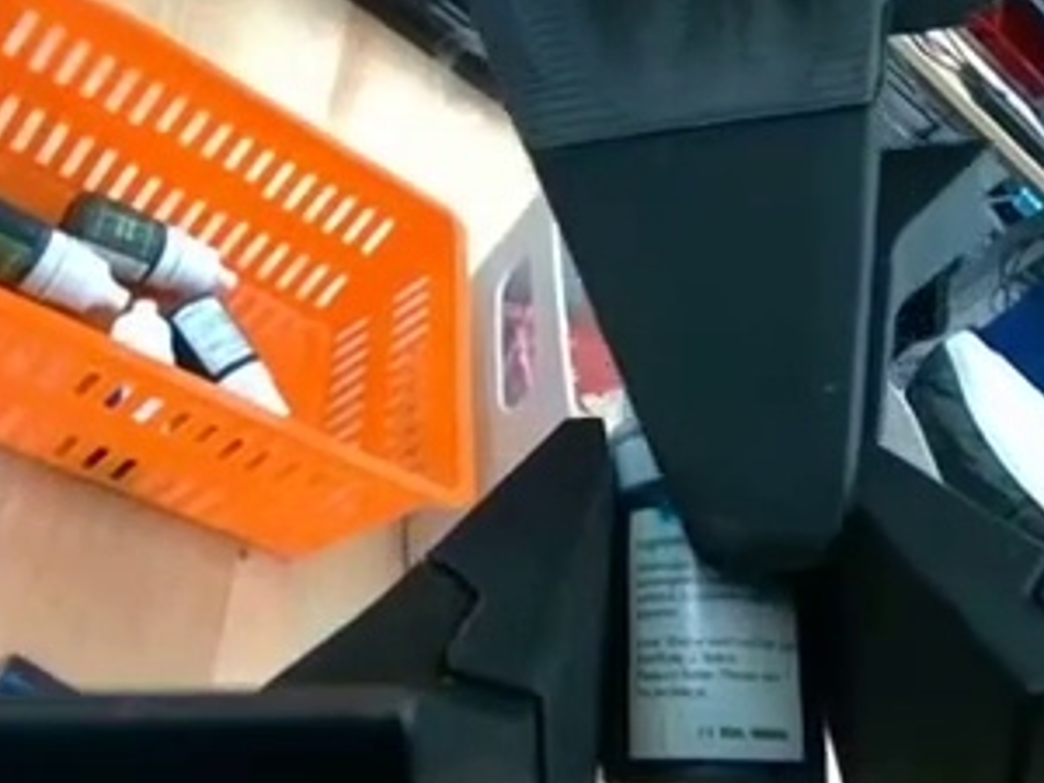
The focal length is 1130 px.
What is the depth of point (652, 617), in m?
0.088
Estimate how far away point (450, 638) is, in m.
0.064
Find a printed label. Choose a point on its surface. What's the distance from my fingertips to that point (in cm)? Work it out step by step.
Where the fingertips would meet: pixel (696, 461), depth ≈ 10.9 cm
Printed label: pixel (715, 704), depth ≈ 8.5 cm
Ahead = object depth - fingertip depth = 8.5 - 10.9 = -2.4 cm
Right of the fingertips ≈ -0.1 cm
Down from the fingertips ≈ 1.4 cm
Total distance = √(ahead² + right² + down²) = √((-2.4)² + (-0.1)² + 1.4²) = 2.8 cm
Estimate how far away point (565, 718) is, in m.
0.066
